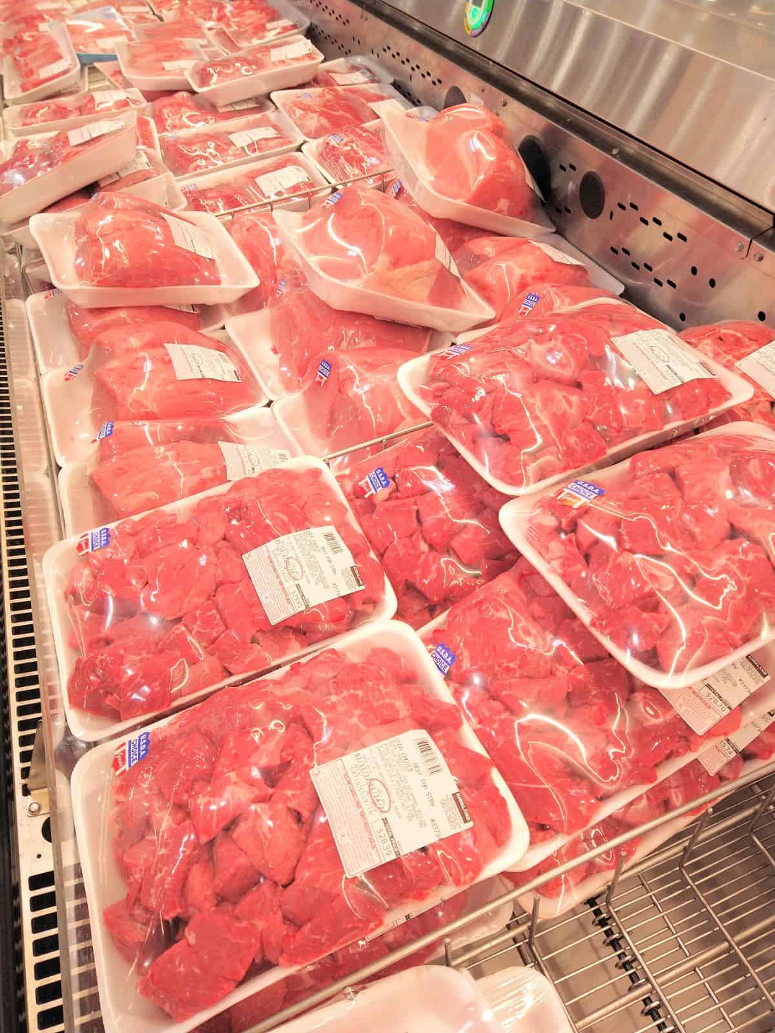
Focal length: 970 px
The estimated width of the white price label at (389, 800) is 72 millimetres.
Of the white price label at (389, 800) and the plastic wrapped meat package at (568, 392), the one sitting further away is the plastic wrapped meat package.
